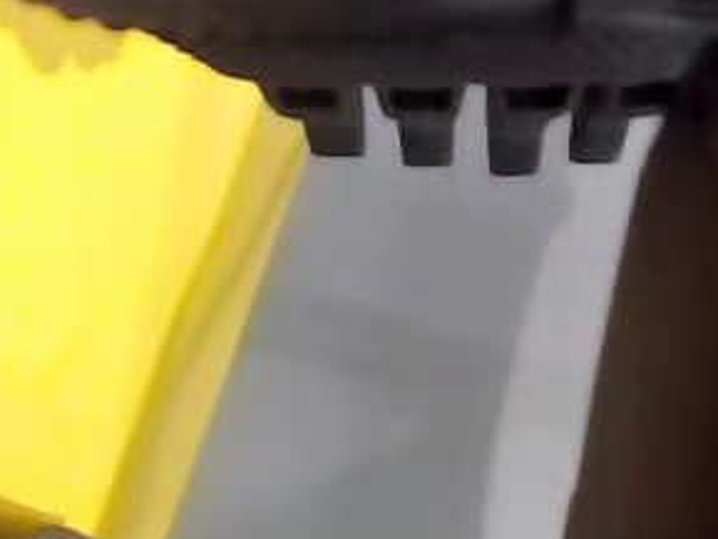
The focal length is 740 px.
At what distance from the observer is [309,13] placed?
0.188ft

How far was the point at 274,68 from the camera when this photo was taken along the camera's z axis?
0.075 meters

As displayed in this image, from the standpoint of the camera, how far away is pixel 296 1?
0.055 metres

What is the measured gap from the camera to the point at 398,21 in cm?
5.8

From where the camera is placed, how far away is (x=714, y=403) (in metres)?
0.051

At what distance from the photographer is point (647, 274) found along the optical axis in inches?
2.32

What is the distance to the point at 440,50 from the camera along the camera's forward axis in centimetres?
6.5

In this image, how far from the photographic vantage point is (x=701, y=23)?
53 mm
